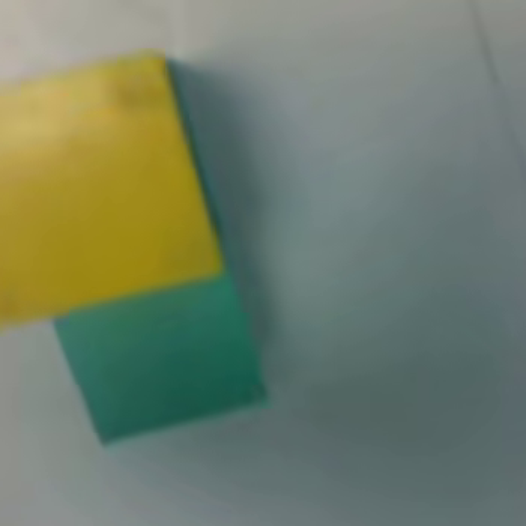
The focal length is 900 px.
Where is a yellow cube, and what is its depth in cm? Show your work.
Pixel: (71, 181)
Endpoints: (41, 79), (98, 302)
Apparent size = √((98 - 41)² + (302 - 79)²) = 230 px
Real size ≈ 4.3 cm
Distance from the camera = focal length × real size / apparent size = 900 × 4.3 / 230 = 16.8 cm
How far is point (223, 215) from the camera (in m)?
0.223
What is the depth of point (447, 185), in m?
0.231
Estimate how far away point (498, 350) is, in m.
0.245
